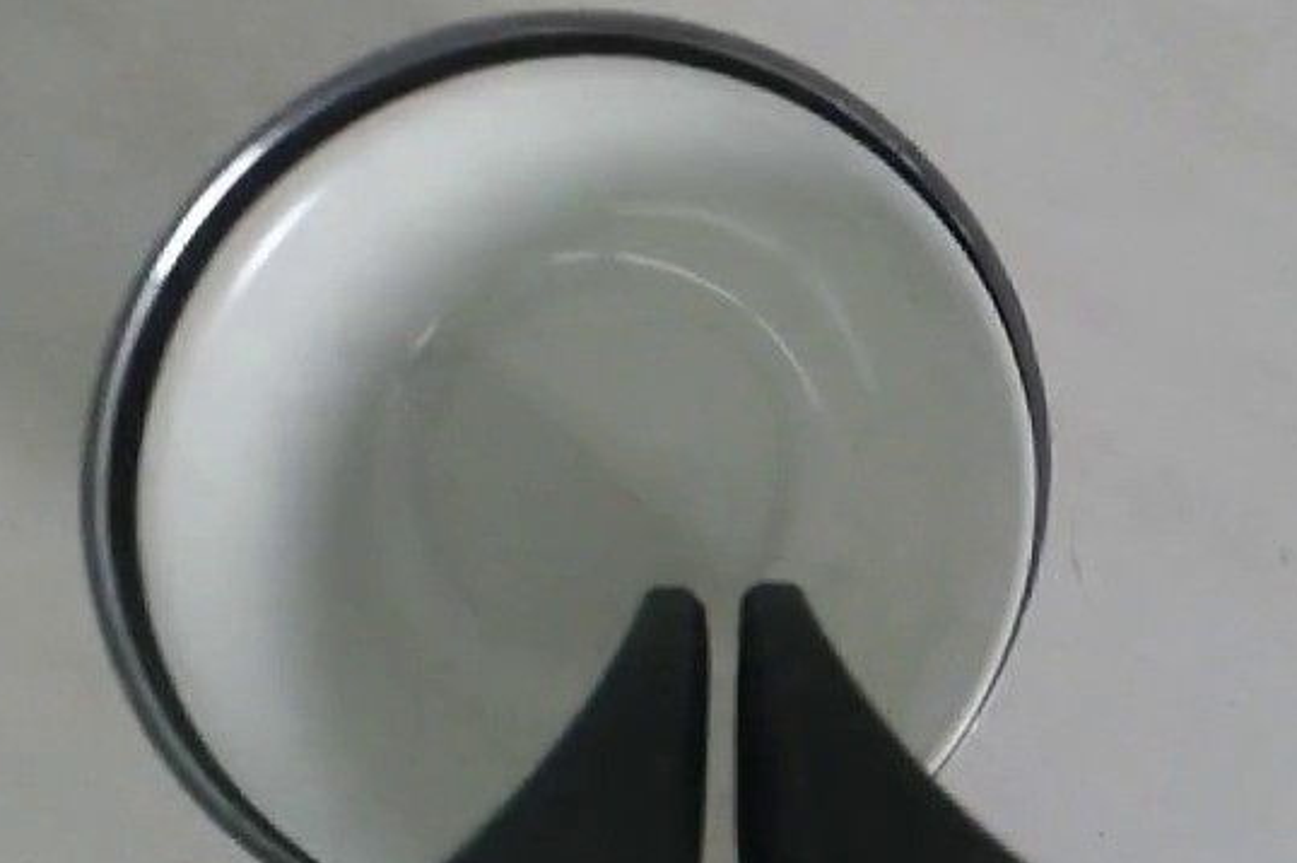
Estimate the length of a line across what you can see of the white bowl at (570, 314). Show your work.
Real span ≈ 13.9 cm
Opposite edges: (90, 452), (1045, 479)
Span in pixels = √((1045 − 90)² + (479 − 452)²) = 955 px
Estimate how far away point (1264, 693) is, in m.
0.27
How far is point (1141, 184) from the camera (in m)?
0.27
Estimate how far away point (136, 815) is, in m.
0.23
